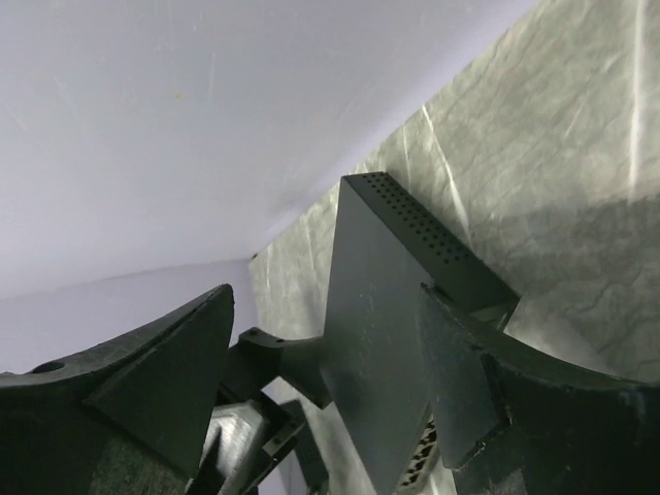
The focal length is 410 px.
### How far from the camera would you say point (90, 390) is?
About 6.4 cm.

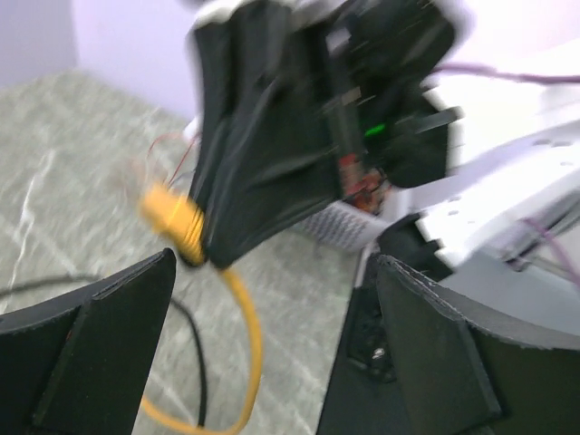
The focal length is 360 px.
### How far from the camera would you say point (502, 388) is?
About 6.2 cm.

